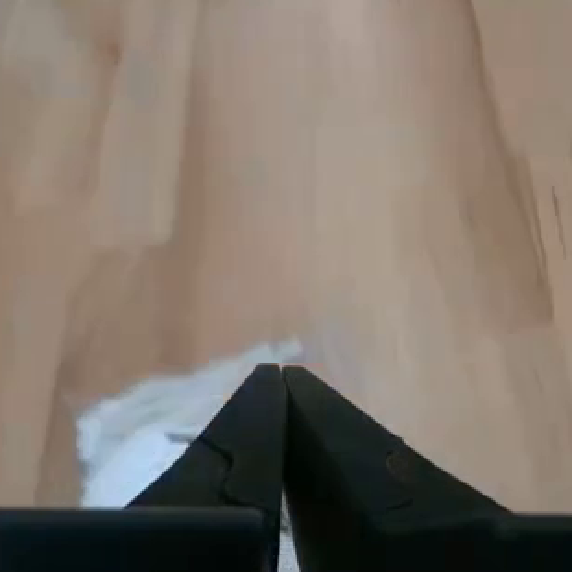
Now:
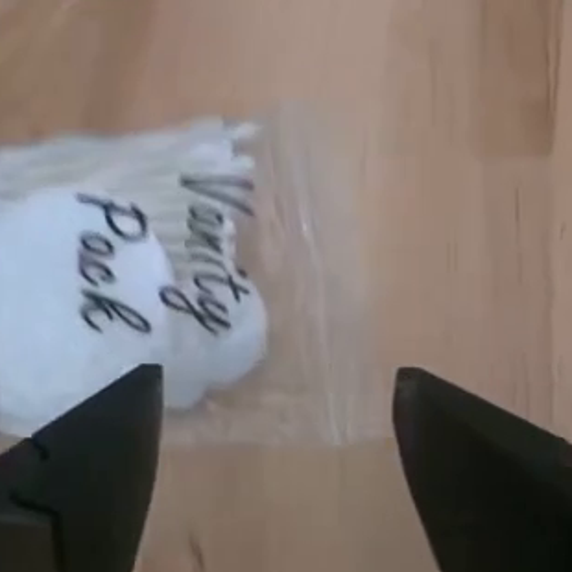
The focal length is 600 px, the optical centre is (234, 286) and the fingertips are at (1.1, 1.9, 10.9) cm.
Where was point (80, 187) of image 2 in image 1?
[168, 424]
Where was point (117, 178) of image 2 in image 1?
[195, 409]
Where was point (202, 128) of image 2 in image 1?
[256, 352]
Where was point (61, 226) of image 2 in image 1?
[158, 462]
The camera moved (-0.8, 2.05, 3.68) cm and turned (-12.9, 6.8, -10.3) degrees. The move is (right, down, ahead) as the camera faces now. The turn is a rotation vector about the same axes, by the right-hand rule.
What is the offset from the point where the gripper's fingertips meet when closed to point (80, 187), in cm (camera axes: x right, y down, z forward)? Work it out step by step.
Match in image 1: (168, 424)
Lens distortion: small
Corrected for the turn = (168, 424) rotated by (12.9, -6.8, 10.3) degrees = (85, 268)
Parallax in y = 268 - 187 = 81 px
Pixels from centre = 268 - 286 = -18 px
Depth = (focal length * move down - pixels from centre * move ahead) / parallax = (600 * 2.05 - (-18) * 3.68) / 81 = (1230 - (-66.24)) / 81 = 1296.24 / 81 = 16.0 cm
Right of the camera = (x - centre x) * depth / focal length = (80 - 234) * 16.0 / 600 = -4.1 cm
Down from the camera = (y - centre y) * depth / focal length = (187 - 286) * 16.0 / 600 = -2.6 cm
Offset = (right, down, depth) - fingertips = (-4.1, -2.6, 16.0) - (1.1, 1.9, 10.9) = (-5.2, -4.5, 5.1) cm
Between the fingers? no
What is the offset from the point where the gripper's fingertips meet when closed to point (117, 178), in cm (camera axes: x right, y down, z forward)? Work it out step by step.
Match in image 1: (195, 409)
Lens distortion: small
Corrected for the turn = (195, 409) rotated by (12.9, -6.8, 10.3) degrees = (115, 258)
Parallax in y = 258 - 178 = 80 px
Pixels from centre = 258 - 286 = -28 px
Depth = (focal length * move down - pixels from centre * move ahead) / parallax = (600 * 2.05 - (-28) * 3.68) / 80 = (1230 - (-103.04)) / 80 = 1333.04 / 80 = 16.7 cm
Right of the camera = (x - centre x) * depth / focal length = (117 - 234) * 16.7 / 600 = -3.3 cm
Down from the camera = (y - centre y) * depth / focal length = (178 - 286) * 16.7 / 600 = -3.0 cm
Offset = (right, down, depth) - fingertips = (-3.3, -3.0, 16.7) - (1.1, 1.9, 10.9) = (-4.4, -4.9, 5.8) cm
Between the fingers? no
